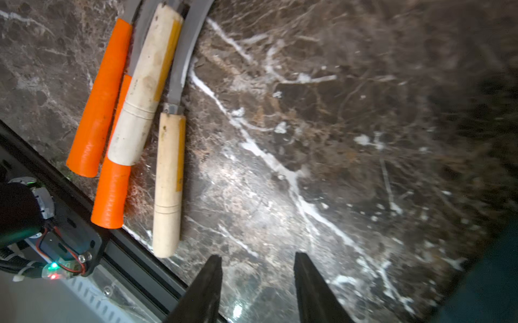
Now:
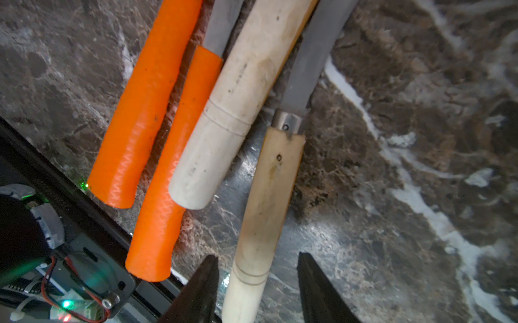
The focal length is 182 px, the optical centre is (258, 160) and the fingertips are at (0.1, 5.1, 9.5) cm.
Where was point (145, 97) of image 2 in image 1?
[97, 105]
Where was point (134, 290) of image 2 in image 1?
[103, 250]
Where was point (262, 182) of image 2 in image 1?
[159, 144]
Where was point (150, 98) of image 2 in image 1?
[101, 106]
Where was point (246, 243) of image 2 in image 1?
[156, 185]
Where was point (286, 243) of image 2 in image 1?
[193, 192]
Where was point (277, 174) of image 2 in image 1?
[164, 137]
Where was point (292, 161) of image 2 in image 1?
[172, 129]
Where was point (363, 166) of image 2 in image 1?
[223, 131]
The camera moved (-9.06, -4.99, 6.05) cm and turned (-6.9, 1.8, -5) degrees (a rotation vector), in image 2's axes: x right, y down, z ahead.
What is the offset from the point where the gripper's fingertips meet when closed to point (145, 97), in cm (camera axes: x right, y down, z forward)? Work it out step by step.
In image 1: (97, 105)
Lens distortion: small
Without the rotation = (97, 105) rotated by (6.9, -1.8, 5) degrees = (85, 62)
Shift in x = 85 − 145 = -60 px
Pixels from centre = 85 − 258 = -173 px
Depth = (focal length × move right − pixels from centre × move ahead) ÷ shift = (182 × (-9.06) − (-173) × 6.05) ÷ (-60) = (-1648.92 − (-1046.65)) ÷ (-60) = -602.27 ÷ (-60) = 10.0 cm
Right of the camera ≈ -6.3 cm
Down from the camera ≈ -3.2 cm
From the fingertips = (right, down, depth) − fingertips = (-6.3, -3.2, 10.0) − (0.1, 5.1, 9.5) = (-6.4, -8.3, 0.5) cm
Between the fingers? no
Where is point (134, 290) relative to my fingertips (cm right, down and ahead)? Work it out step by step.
In image 1: (103, 250)
Lens distortion: small
Without the rotation = (103, 250) rotated by (6.9, -1.8, 5) degrees = (94, 213)
Shift in y = 213 − 290 = -77 px
Pixels from centre = 213 − 160 = 53 px
Depth = (focal length × move down − pixels from centre × move ahead) ÷ shift = (182 × (-4.99) − 53 × 6.05) ÷ (-77) = (-908.18 − 320.65) ÷ (-77) = -1228.83 ÷ (-77) = 16.0 cm
Right of the camera ≈ -11.0 cm
Down from the camera ≈ 10.7 cm
From the fingertips = (right, down, depth) − fingertips = (-11.0, 10.7, 16.0) − (0.1, 5.1, 9.5) = (-11.1, 5.6, 6.5) cm
Between the fingers? no
